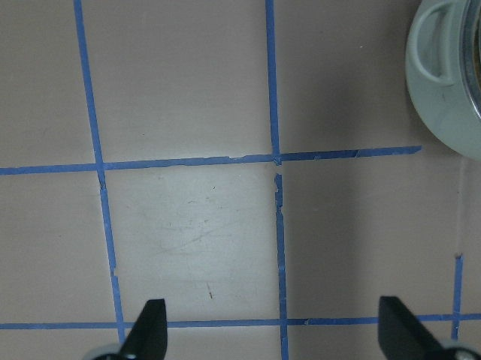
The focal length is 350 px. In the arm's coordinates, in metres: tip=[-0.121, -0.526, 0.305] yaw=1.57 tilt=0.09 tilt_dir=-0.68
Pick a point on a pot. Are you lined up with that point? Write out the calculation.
Pot: at (443, 76)
Where the gripper would land: (265, 183)
Error right in the picture: about 0.162 m
Error up in the picture: about 0.122 m
Picture right, in the arm's axes = (cos(yaw), sin(yaw)) = (cos(1.57), sin(1.57)) = (0.001, 1.000)
Picture up, in the arm's axes = (-sin(yaw), cos(yaw)) = (-1.000, 0.001)
Move = error right * picture right + error up * picture up = 0.162 * (0.001, 1.000) + 0.122 * (-1.000, 0.001) = (-0.122, 0.162) m
Goal = tip + move = (-0.121, -0.526) + (-0.122, 0.162) = (-0.243, -0.364) m
Distance to move = sqrt((-0.122)^2 + 0.162^2) = 0.203 m
Lined up (within 0.02 m)? 0.203 >= 0.02, so no
